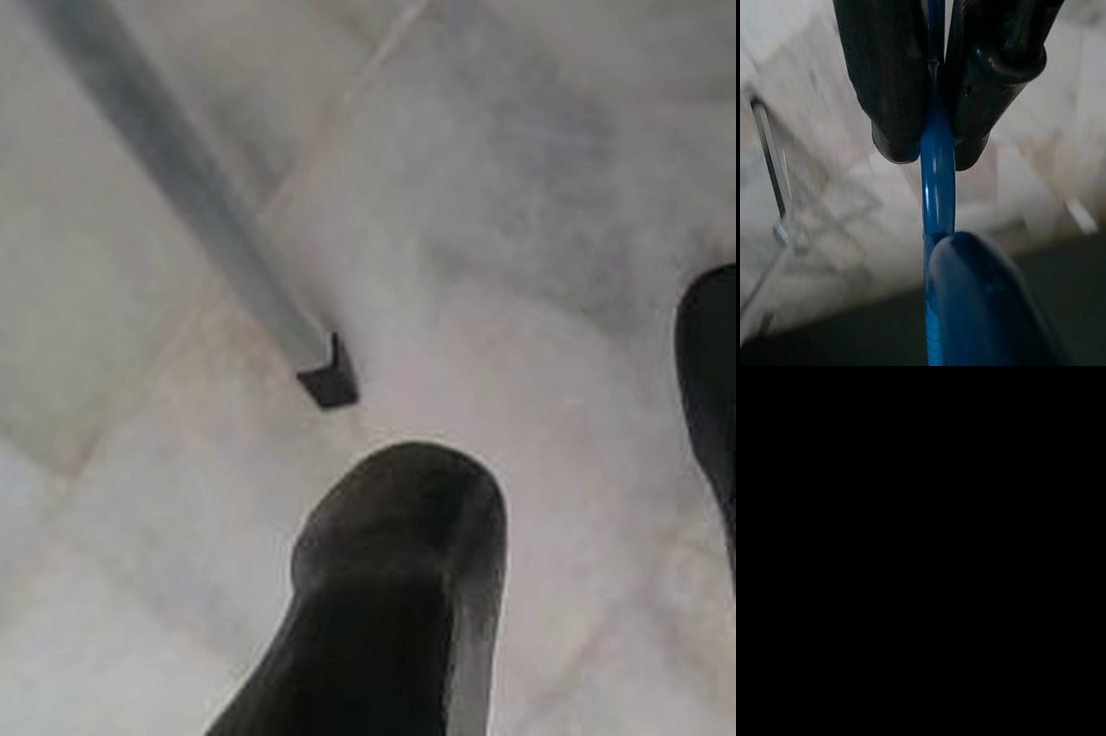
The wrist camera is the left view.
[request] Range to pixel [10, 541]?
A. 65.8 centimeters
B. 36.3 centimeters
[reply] A
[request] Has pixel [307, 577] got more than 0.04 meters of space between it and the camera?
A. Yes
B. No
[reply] A
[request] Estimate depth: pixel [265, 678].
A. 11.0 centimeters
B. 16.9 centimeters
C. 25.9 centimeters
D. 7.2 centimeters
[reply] D
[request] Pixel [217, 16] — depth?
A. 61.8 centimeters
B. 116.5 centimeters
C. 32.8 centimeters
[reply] A
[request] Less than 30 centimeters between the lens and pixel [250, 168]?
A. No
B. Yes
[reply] A
